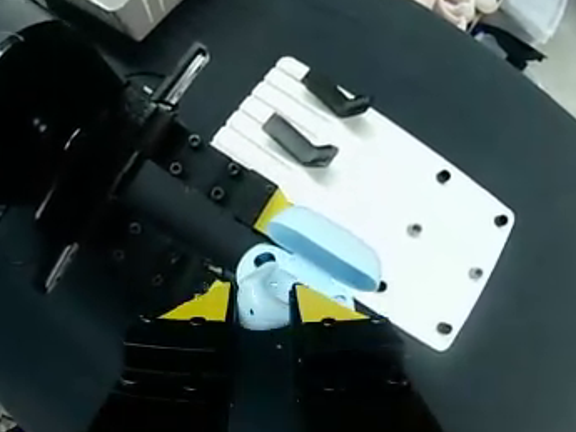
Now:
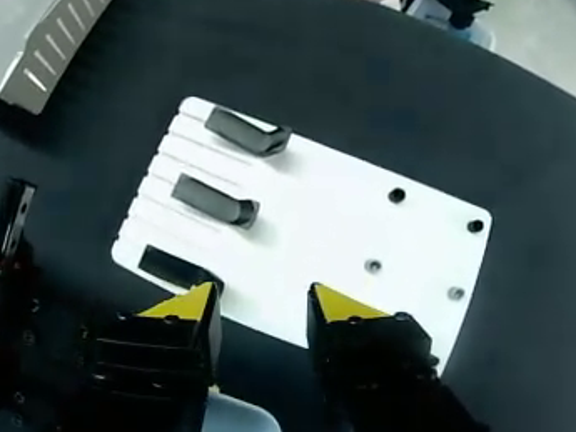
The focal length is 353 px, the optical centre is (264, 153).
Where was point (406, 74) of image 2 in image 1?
[466, 83]
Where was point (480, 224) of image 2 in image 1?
[505, 219]
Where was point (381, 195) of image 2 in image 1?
[430, 173]
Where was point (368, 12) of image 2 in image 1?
[442, 27]
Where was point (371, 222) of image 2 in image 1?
[419, 193]
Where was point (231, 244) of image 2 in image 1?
[301, 180]
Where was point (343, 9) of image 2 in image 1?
[422, 19]
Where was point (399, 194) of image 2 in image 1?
[445, 176]
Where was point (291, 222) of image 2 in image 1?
[354, 176]
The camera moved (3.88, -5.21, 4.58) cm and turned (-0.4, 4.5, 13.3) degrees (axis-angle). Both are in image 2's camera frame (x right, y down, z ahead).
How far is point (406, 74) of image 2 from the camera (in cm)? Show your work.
Same point in image 1: (466, 83)
Lens distortion: too large to triangulate
Depth by eye ≈ 32.1 cm
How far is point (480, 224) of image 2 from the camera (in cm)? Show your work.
Same point in image 1: (505, 219)
Lens distortion: too large to triangulate
Depth by eye ≈ 26.0 cm
